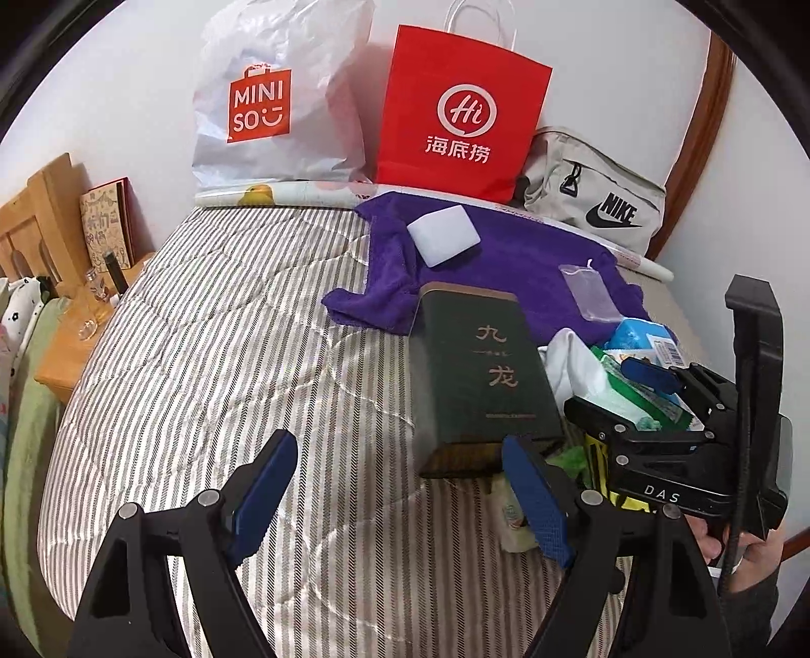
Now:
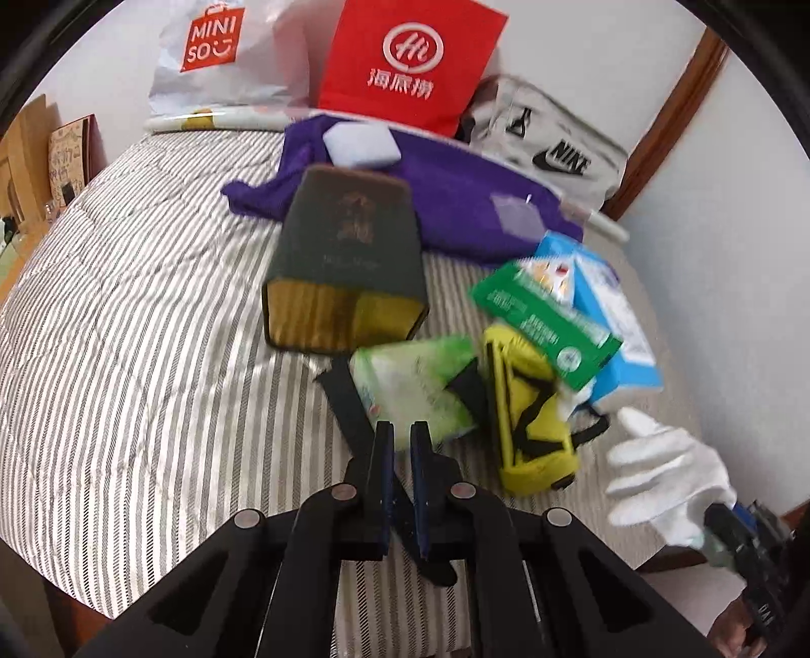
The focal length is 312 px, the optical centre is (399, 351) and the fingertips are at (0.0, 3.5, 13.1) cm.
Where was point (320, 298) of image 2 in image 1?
[483, 449]
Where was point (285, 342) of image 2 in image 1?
[436, 473]
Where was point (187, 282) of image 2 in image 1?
[311, 408]
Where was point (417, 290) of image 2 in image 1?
[558, 429]
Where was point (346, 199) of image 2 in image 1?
[479, 332]
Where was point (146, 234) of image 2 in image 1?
[241, 345]
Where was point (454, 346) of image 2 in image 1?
[573, 459]
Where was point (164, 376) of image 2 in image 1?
[318, 512]
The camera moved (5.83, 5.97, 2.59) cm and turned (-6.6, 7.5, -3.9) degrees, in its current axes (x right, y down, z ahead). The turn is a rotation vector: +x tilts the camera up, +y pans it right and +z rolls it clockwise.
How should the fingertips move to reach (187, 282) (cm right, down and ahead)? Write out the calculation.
In image 1: (311, 408)
Lens distortion: too large to triangulate
Depth ~ 17.7 cm
Right of the camera ~ -14.9 cm
Down from the camera ~ -4.9 cm
Offset = (right, down, depth) - fingertips = (-14.9, -4.9, 17.7) - (0.0, 3.5, 13.1) = (-14.9, -8.4, 4.6) cm
Would the fingertips close on that exact spot? no
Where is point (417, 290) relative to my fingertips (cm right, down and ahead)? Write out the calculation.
In image 1: (558, 429)
Lens distortion: too large to triangulate
Depth ~ 14.5 cm
Right of the camera = (x - centre x) * depth / focal length = (417 - 399) * 14.5 / 312 = 0.8 cm
Down from the camera = (y - centre y) * depth / focal length = (290 - 351) * 14.5 / 312 = -2.8 cm
Offset = (right, down, depth) - fingertips = (0.8, -2.8, 14.5) - (0.0, 3.5, 13.1) = (0.8, -6.3, 1.4) cm
Would the fingertips close on that exact spot? no
